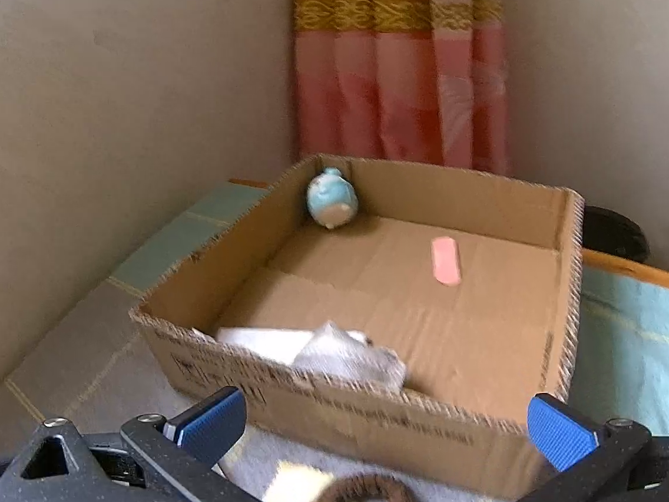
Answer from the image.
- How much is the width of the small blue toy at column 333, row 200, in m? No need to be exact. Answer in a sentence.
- It measures about 0.05 m.
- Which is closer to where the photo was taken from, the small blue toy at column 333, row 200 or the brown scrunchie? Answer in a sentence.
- I'd say the brown scrunchie.
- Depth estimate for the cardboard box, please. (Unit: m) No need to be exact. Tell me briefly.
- Approximately 0.30 m.
